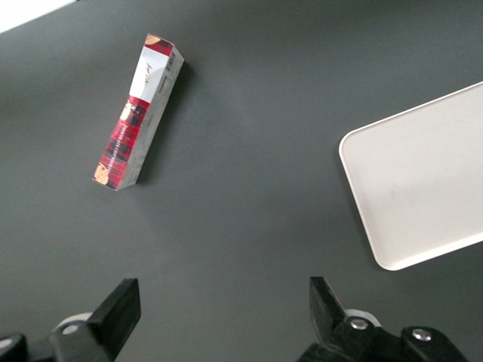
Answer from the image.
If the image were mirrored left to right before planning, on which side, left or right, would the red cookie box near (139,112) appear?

Right

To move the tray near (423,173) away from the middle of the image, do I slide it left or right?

Right

